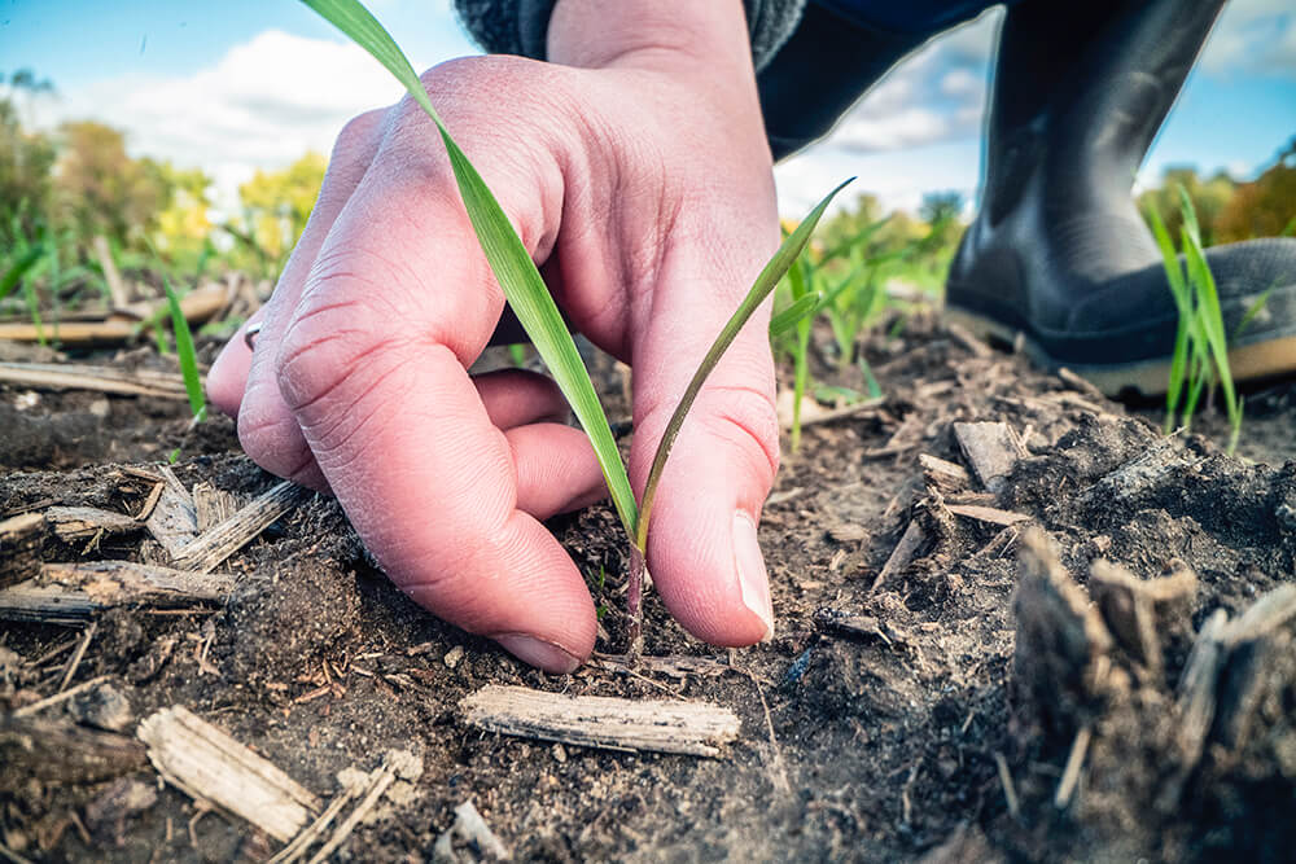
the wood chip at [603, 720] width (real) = 0.9 cm
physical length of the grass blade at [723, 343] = 6.6 cm
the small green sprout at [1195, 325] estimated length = 8.1 cm
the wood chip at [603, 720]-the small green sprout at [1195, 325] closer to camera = the wood chip
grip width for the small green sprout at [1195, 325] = 2.5 cm
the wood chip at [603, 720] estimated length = 5.0 cm
